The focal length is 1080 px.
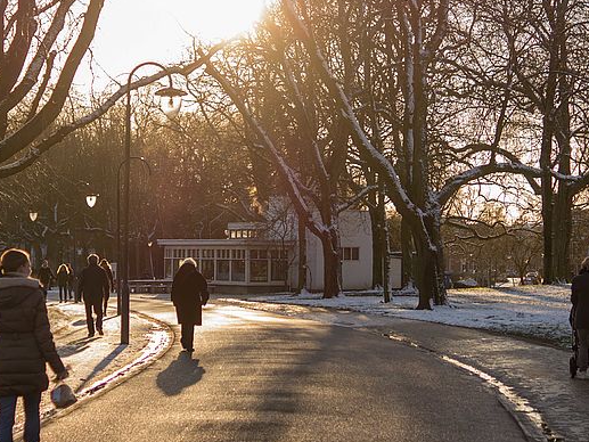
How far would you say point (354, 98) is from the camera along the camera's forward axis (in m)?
40.6

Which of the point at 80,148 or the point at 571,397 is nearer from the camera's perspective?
the point at 571,397

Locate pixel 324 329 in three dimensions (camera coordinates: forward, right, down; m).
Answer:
(26.80, 0.73, 2.70)

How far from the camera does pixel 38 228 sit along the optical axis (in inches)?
2911

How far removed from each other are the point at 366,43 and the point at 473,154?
532 centimetres

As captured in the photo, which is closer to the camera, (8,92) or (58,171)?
(8,92)

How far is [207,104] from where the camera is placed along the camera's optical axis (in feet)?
140

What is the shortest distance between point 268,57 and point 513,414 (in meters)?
30.5

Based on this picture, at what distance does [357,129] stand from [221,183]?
2927cm

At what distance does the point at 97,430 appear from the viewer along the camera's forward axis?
10205 mm

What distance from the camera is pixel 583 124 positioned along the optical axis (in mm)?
33006

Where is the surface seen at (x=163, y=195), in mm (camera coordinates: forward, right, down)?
(77098, -9396, -1843)

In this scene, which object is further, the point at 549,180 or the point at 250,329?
the point at 549,180

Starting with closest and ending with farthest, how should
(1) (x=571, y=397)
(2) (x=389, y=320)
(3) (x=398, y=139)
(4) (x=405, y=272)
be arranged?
1. (1) (x=571, y=397)
2. (2) (x=389, y=320)
3. (3) (x=398, y=139)
4. (4) (x=405, y=272)

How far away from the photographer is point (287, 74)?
133ft

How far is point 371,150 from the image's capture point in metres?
34.9

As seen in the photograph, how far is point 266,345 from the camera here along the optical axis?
21.0 m

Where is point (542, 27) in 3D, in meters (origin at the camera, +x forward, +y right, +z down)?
(28.14, 6.31, -4.91)

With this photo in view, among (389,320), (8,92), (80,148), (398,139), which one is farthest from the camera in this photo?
(80,148)

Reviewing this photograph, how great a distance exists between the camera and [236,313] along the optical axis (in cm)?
3551

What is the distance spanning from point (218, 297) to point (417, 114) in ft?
71.5

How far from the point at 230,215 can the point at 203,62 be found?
52733 millimetres

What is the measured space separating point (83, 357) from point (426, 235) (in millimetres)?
18951
